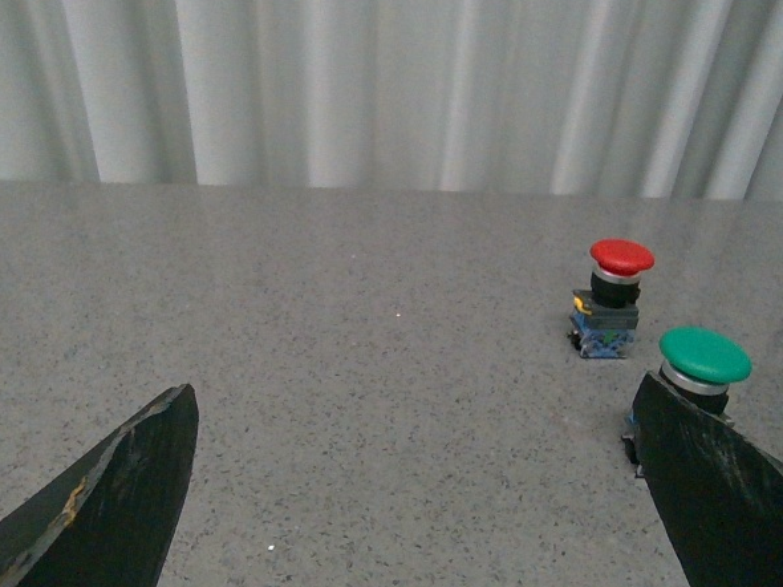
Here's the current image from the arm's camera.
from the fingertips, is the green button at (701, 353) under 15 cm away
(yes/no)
No

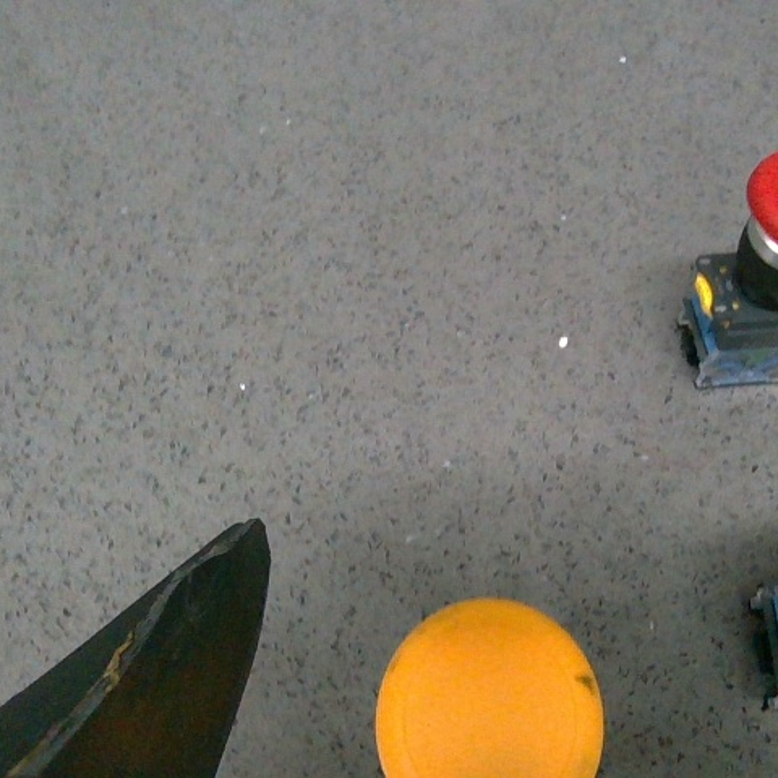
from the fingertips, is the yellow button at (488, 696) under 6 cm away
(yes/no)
Yes

